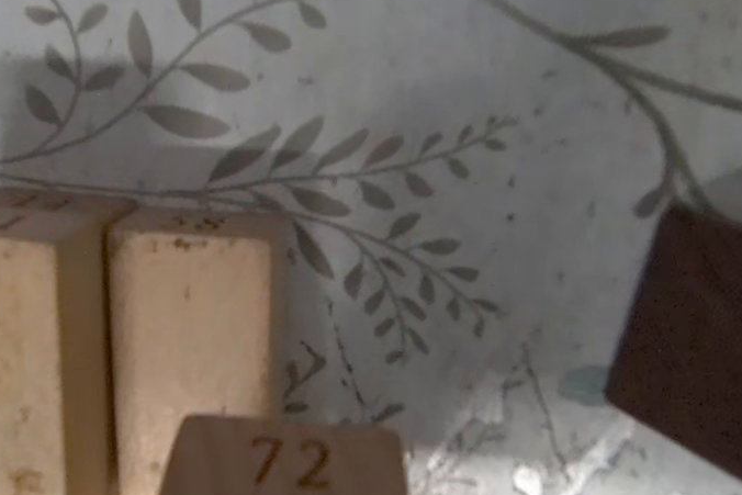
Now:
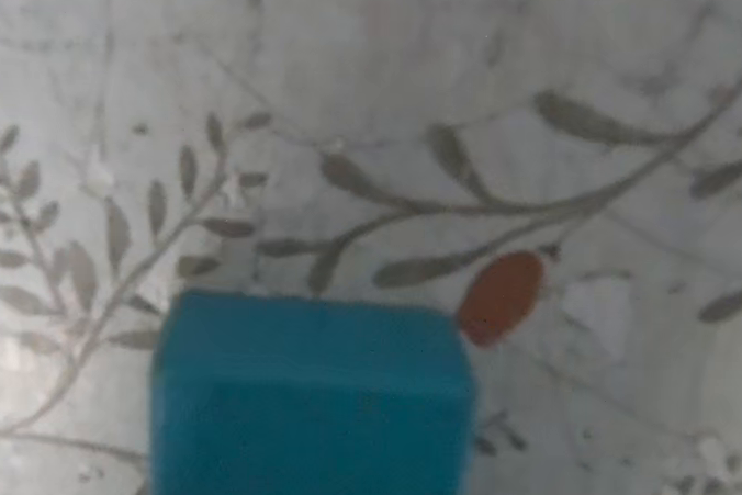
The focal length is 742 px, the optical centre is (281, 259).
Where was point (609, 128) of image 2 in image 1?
out of view
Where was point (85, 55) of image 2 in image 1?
out of view
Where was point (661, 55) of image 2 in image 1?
out of view
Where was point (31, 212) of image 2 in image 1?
out of view
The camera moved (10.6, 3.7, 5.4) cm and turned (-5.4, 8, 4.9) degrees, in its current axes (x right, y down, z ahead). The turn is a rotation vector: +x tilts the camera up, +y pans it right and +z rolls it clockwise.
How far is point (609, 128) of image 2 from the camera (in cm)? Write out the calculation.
Match in image 1: out of view, so can't triangulate
Estimated depth ≈ 7.1 cm
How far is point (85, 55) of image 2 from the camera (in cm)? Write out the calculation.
Match in image 1: out of view, so can't triangulate
Estimated depth ≈ 7.0 cm
